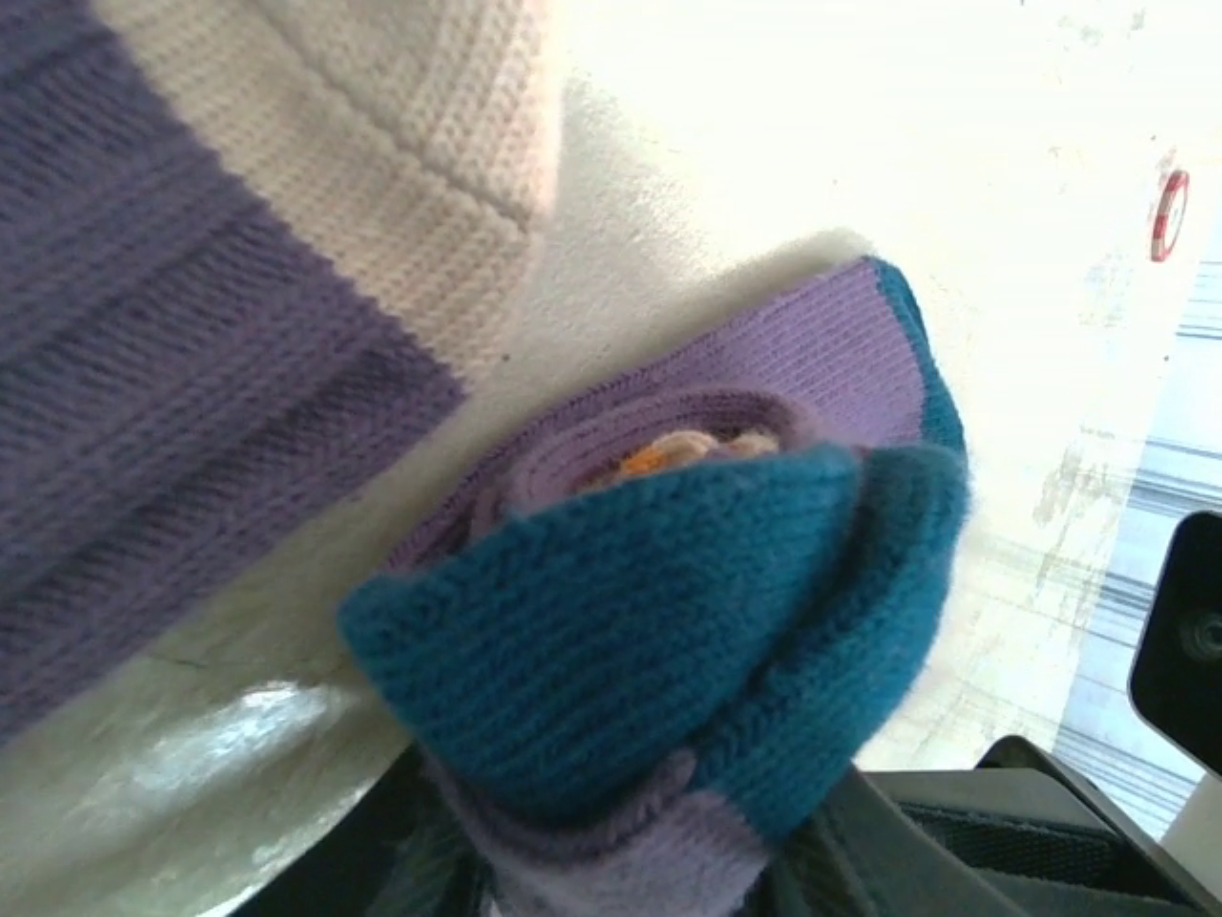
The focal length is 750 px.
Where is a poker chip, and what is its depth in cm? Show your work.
Location: (1169, 218)
Edges: (1158, 259), (1181, 171)
Span in pixels = sqrt((1181 - 1158)^2 + (259 - 171)^2) = 91 px
Real span ≈ 3.9 cm
Depth = focal length * real span / span in pixels = 750 * 3.9 / 91 = 32.1 cm
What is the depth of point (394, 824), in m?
0.061
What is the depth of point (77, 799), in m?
0.069
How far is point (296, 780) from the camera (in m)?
0.085
